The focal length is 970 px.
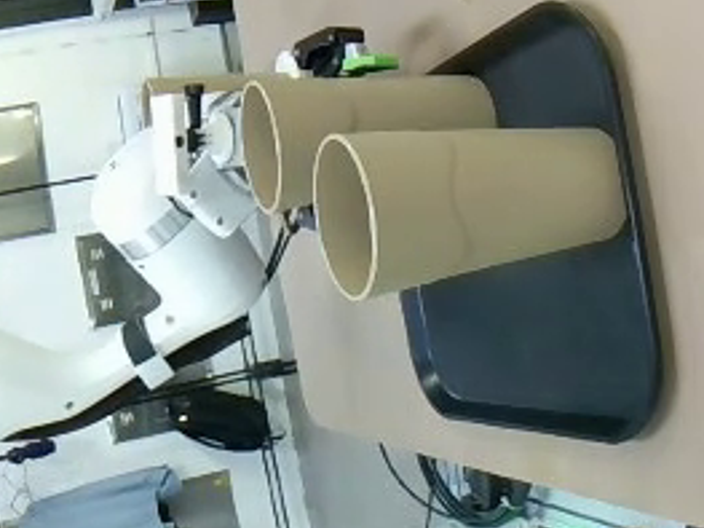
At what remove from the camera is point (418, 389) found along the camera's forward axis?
33.91 inches

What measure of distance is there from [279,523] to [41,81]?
2359 mm

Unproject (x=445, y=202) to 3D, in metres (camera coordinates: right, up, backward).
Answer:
(0.045, 0.031, -0.476)

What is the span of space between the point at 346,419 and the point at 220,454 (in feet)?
11.513

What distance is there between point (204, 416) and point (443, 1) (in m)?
3.621

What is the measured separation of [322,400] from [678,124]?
2.390 ft

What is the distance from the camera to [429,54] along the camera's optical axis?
73.8 centimetres

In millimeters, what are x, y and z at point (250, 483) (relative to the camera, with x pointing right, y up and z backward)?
(-483, -1017, -4450)

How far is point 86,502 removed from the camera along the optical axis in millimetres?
4027

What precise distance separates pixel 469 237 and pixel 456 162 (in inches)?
1.51

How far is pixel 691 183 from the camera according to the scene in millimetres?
477

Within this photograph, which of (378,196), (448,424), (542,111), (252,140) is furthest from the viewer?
(448,424)

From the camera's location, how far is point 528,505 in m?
0.986

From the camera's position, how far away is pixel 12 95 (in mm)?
4297

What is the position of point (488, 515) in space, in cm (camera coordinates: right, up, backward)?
(14.7, -26.9, -101.4)

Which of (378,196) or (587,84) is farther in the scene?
(587,84)

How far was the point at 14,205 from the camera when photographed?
4.232 m

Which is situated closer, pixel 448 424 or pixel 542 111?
pixel 542 111

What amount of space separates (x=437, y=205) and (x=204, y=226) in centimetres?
37.5

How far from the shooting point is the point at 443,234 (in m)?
0.478

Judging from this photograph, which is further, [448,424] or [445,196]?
[448,424]

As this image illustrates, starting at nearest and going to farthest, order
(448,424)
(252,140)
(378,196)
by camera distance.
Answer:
1. (378,196)
2. (252,140)
3. (448,424)

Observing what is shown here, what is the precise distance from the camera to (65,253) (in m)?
4.274
